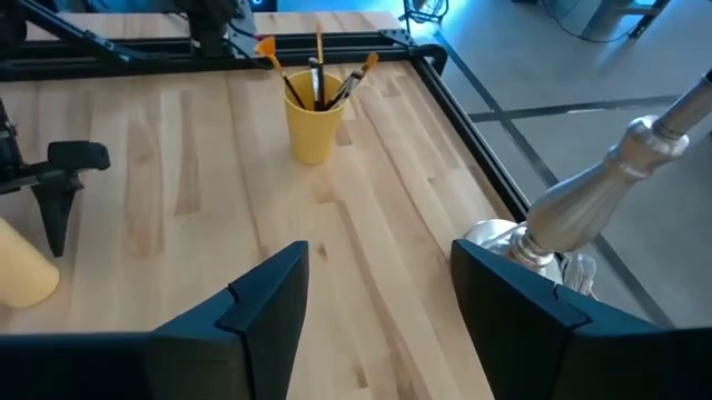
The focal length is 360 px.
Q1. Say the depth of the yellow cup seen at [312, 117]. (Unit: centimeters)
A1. approx. 43.0 cm

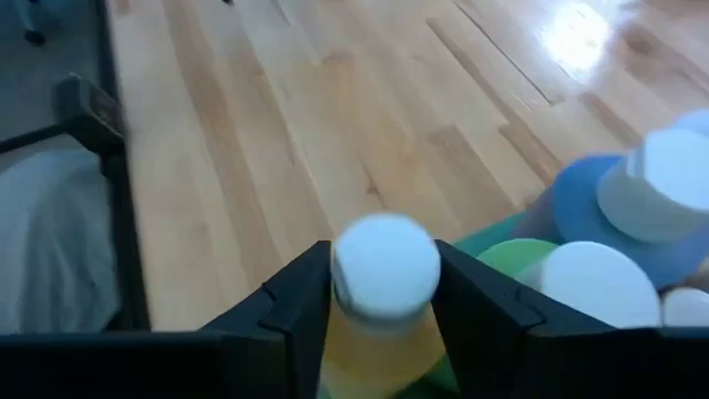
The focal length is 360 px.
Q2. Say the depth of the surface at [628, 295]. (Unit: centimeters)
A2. approx. 8.6 cm

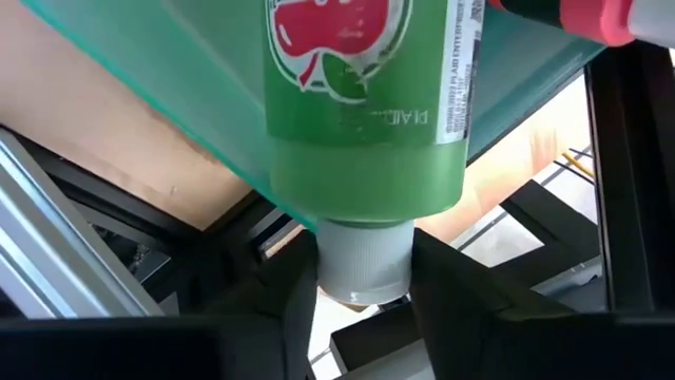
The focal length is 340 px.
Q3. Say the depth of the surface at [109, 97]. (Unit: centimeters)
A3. approx. 11.7 cm

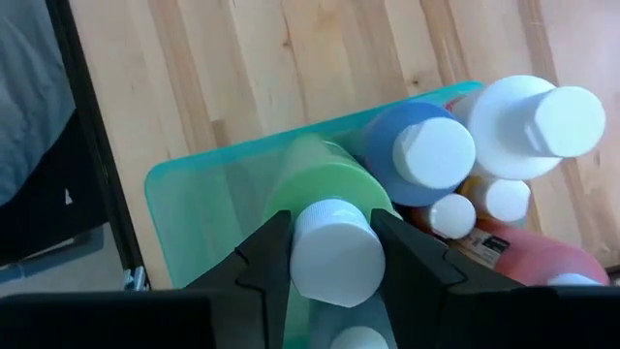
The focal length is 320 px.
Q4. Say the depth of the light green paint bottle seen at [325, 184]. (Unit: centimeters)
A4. approx. 11.0 cm

